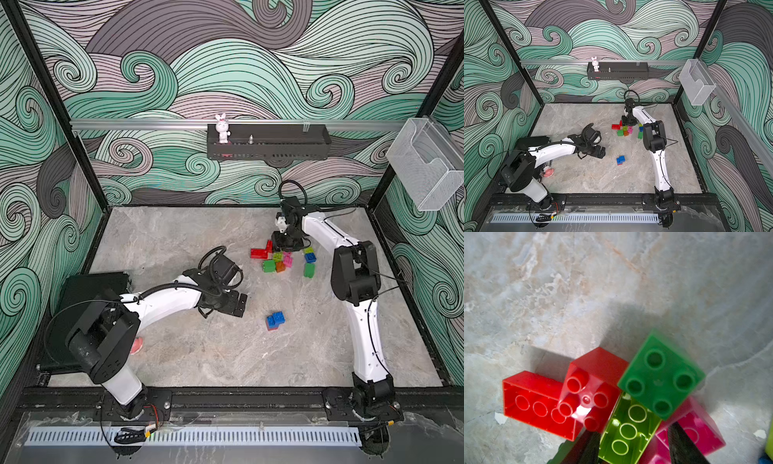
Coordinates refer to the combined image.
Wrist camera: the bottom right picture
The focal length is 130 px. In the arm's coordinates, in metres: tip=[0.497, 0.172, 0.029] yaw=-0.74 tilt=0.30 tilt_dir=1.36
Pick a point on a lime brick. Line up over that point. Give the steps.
Lime brick: pixel (623, 444)
Going straight down, the gripper lands at: (631, 427)
Error right in the image ≈ -0.004 m
Error up in the image ≈ -0.005 m
Image right, in the arm's axes = (cos(yaw), sin(yaw)) = (cos(-0.74), sin(-0.74)) = (0.738, -0.674)
Image up, in the arm's axes = (-sin(yaw), cos(yaw)) = (0.674, 0.738)
Move = error right * image right + error up * image up = -0.004 * (0.738, -0.674) + (-0.005) * (0.674, 0.738) = (-0.006, -0.001) m
Target = tip + move = (0.497, 0.172) + (-0.006, -0.001) = (0.491, 0.171) m
Length of the move = sqrt((-0.006)^2 + (-0.001)^2) = 0.006 m
Lined up to begin with (within 0.02 m)? 0.006 < 0.02, so yes
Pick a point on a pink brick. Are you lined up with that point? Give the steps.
Pink brick: pixel (695, 431)
Going straight down, the gripper lands at: (631, 427)
Error right in the image ≈ 0.041 m
Error up in the image ≈ 0.005 m (as if seen from straight overhead; perspective puts the point's pixel below the landing spot)
Image right, in the arm's axes = (cos(yaw), sin(yaw)) = (cos(-0.74), sin(-0.74)) = (0.738, -0.674)
Image up, in the arm's axes = (-sin(yaw), cos(yaw)) = (0.674, 0.738)
Move = error right * image right + error up * image up = 0.041 * (0.738, -0.674) + 0.005 * (0.674, 0.738) = (0.034, -0.024) m
Target = tip + move = (0.497, 0.172) + (0.034, -0.024) = (0.531, 0.148) m
Length of the move = sqrt(0.034^2 + (-0.024)^2) = 0.042 m
Lined up (within 0.02 m)? 0.042 >= 0.02, so no
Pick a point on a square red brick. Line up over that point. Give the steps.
Square red brick: pixel (591, 390)
Going straight down, the gripper lands at: (631, 427)
Error right in the image ≈ -0.024 m
Error up in the image ≈ 0.029 m
Image right, in the arm's axes = (cos(yaw), sin(yaw)) = (cos(-0.74), sin(-0.74)) = (0.738, -0.674)
Image up, in the arm's axes = (-sin(yaw), cos(yaw)) = (0.674, 0.738)
Move = error right * image right + error up * image up = -0.024 * (0.738, -0.674) + 0.029 * (0.674, 0.738) = (0.002, 0.038) m
Target = tip + move = (0.497, 0.172) + (0.002, 0.038) = (0.499, 0.210) m
Length of the move = sqrt(0.002^2 + 0.038^2) = 0.038 m
Lined up to begin with (within 0.02 m)? 0.038 >= 0.02, so no
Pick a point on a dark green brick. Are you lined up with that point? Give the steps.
Dark green brick: pixel (661, 375)
Going straight down, the gripper lands at: (631, 427)
Error right in the image ≈ 0.017 m
Error up in the image ≈ 0.045 m
Image right, in the arm's axes = (cos(yaw), sin(yaw)) = (cos(-0.74), sin(-0.74)) = (0.738, -0.674)
Image up, in the arm's axes = (-sin(yaw), cos(yaw)) = (0.674, 0.738)
Move = error right * image right + error up * image up = 0.017 * (0.738, -0.674) + 0.045 * (0.674, 0.738) = (0.043, 0.022) m
Target = tip + move = (0.497, 0.172) + (0.043, 0.022) = (0.540, 0.194) m
Length of the move = sqrt(0.043^2 + 0.022^2) = 0.048 m
Lined up (within 0.02 m)? 0.048 >= 0.02, so no
